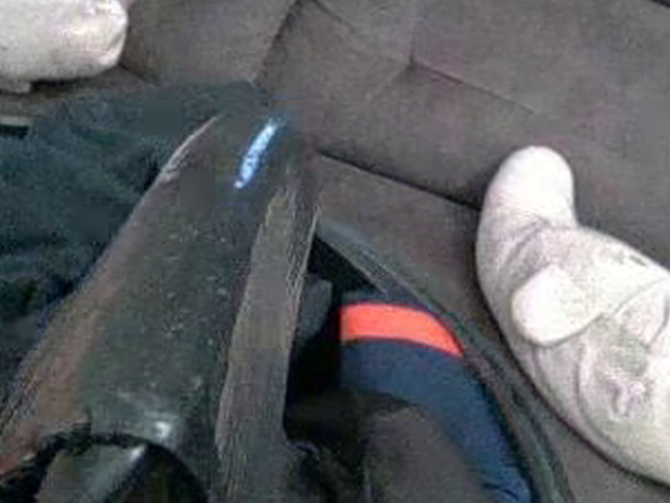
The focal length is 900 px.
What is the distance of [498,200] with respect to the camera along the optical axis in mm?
887

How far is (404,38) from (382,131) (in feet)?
0.34

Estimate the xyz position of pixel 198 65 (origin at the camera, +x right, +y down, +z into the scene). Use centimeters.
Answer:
(-15.2, -21.0, 100.3)

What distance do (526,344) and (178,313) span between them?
2.426 feet

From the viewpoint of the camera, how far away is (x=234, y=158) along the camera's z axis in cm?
8.1

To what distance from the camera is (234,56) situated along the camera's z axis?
3.281 feet

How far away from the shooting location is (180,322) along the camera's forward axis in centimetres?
6.2

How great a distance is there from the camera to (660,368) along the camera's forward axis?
0.71 m

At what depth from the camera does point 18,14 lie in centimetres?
80.5

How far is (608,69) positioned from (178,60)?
47.3 centimetres

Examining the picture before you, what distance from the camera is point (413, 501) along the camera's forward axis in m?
0.19

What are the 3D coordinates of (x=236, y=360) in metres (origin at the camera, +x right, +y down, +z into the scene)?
(-0.007, 0.007, 0.064)

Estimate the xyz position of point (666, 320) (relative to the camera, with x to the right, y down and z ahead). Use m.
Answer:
(0.265, 0.055, 0.718)

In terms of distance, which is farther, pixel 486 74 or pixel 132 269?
pixel 486 74

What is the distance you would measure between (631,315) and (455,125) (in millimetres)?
325

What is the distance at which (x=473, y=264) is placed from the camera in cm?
88.9

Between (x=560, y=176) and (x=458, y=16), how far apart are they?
0.671ft

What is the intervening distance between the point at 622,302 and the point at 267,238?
704mm

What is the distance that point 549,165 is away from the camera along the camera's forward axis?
0.91 m
